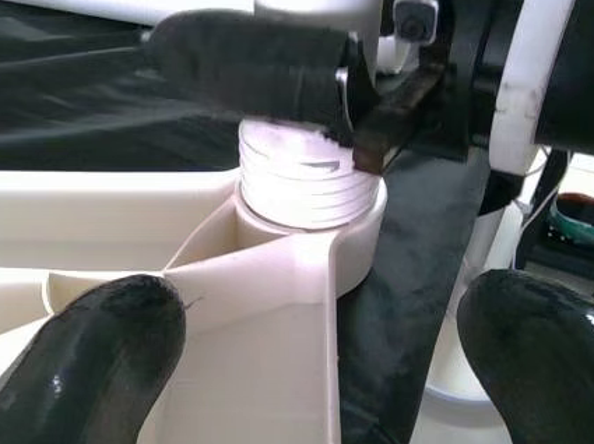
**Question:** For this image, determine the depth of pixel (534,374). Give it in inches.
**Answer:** About 3.1 inches.

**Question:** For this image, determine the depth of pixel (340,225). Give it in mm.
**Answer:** That's 183 millimeters.

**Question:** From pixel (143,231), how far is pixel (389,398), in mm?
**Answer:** Just about 111 millimeters.

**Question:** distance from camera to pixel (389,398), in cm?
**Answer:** I'd say 17.8 centimeters.

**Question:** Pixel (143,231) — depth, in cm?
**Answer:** About 21.8 centimeters from the camera.

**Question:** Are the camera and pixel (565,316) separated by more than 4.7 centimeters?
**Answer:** yes

